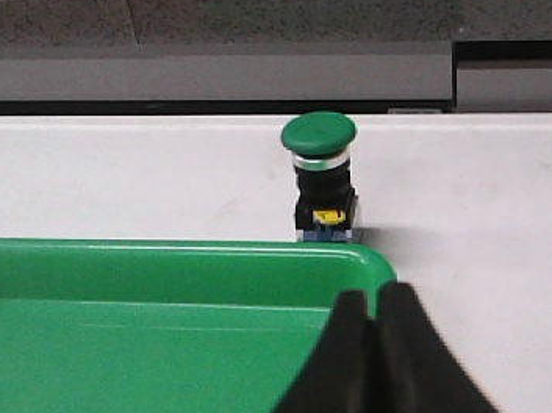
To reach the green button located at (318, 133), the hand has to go left.
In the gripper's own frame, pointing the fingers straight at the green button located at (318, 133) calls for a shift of 0.029 m left and 0.063 m down.
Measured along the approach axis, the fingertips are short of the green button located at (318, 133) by 0.261 m.
